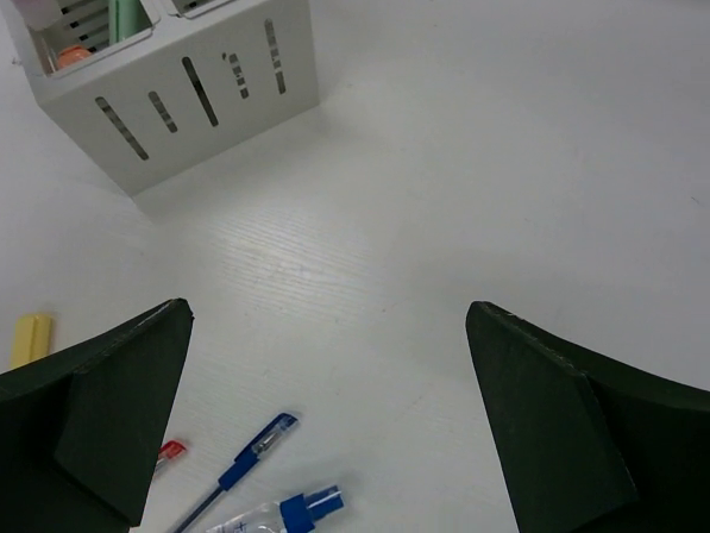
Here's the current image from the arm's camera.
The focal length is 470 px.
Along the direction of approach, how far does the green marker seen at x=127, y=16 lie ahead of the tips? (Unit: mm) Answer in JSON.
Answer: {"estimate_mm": 258}
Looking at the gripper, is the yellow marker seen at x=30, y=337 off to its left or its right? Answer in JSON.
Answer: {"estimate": "left"}
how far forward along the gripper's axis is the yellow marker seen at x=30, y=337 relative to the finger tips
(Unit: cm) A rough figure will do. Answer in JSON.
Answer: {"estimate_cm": 9}
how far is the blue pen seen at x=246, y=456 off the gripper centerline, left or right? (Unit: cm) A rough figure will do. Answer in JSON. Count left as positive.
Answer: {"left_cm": 5}
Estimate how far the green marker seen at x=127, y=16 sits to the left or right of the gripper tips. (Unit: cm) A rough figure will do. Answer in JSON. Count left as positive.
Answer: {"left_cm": 14}
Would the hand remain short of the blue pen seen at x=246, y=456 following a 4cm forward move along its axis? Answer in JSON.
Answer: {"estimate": false}
